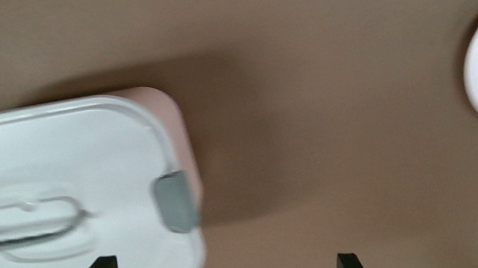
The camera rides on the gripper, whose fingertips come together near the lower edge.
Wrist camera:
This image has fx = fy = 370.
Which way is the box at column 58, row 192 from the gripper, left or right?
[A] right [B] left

B

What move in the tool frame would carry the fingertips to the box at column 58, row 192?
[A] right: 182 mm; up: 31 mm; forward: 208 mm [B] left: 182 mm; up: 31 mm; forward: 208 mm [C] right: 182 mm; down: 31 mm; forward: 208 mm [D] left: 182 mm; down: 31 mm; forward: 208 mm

D

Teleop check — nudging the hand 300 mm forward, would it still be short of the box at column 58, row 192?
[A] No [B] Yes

A

